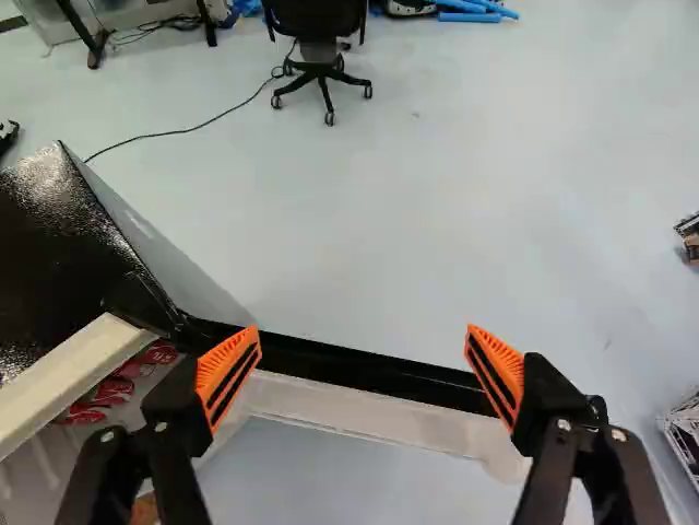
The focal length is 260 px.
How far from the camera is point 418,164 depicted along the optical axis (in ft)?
4.985

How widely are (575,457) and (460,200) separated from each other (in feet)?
4.834

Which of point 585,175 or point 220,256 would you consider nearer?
point 220,256

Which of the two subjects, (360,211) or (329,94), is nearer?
(360,211)

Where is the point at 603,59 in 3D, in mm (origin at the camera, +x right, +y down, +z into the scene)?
(2062, -1822, 2120)

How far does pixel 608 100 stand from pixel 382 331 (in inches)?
95.63

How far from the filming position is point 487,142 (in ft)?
5.287

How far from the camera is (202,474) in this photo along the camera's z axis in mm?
867

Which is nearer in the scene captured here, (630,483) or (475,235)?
(630,483)

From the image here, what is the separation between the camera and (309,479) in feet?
2.849

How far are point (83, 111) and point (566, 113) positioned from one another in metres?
3.207

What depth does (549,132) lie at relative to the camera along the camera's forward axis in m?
1.668

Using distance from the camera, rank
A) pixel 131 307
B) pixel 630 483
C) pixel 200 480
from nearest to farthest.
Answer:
1. pixel 630 483
2. pixel 131 307
3. pixel 200 480

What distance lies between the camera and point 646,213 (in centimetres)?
140.4

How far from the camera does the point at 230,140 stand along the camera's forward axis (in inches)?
61.06

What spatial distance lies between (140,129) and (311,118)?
1046 millimetres

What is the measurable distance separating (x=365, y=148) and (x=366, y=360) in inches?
60.36

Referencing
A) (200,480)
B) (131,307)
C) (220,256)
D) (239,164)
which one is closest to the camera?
(131,307)

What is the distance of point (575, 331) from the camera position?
111.4cm

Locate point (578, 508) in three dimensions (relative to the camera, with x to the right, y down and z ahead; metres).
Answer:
(0.735, 0.789, 0.845)

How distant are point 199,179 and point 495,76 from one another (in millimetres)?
2193

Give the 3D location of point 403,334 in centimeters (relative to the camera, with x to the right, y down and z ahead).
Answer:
(18.0, 25.0, 109.2)

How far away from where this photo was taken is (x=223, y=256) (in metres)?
1.219
